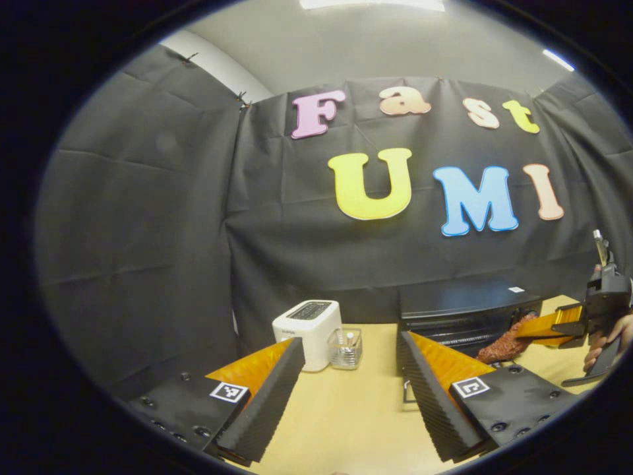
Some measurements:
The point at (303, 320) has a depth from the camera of 0.498 meters.
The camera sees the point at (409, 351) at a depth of 0.107 meters.
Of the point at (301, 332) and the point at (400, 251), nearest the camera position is the point at (301, 332).
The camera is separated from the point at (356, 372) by 0.447 meters.
